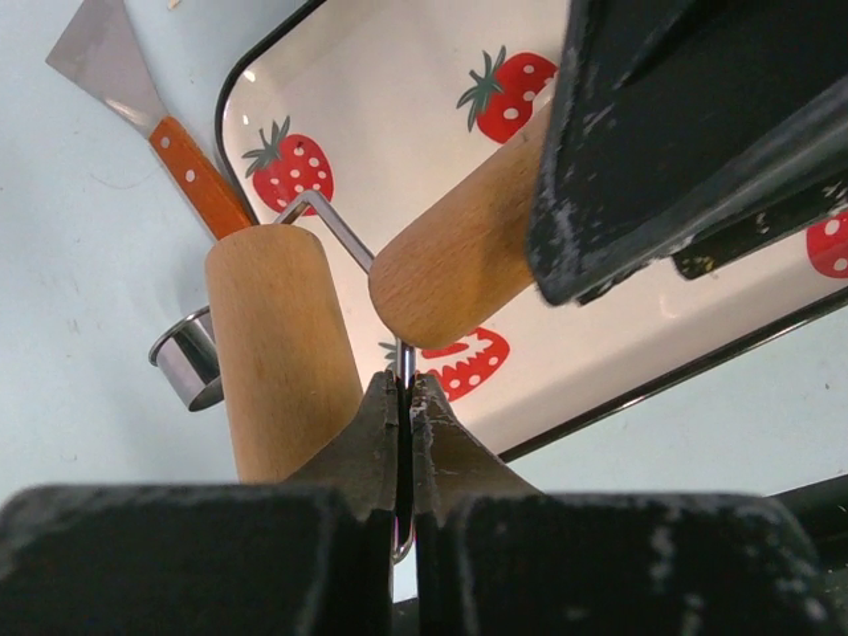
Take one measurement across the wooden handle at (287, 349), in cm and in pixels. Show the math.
Actual size ≈ 3.7 cm
Edges: (219, 362), (348, 339)
Apparent size = √((348 - 219)² + (362 - 339)²) = 131 px
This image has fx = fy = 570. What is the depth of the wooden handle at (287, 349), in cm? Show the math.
Depth = focal length × actual size / apparent size = 570 × 3.7 / 131 = 16.1 cm
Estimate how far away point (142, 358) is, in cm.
37.8
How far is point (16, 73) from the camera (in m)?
0.42
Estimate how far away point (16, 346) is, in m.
0.42
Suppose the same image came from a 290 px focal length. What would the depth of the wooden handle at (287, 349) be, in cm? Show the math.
Depth = focal length × actual size / apparent size = 290 × 3.7 / 131 = 8.2 cm
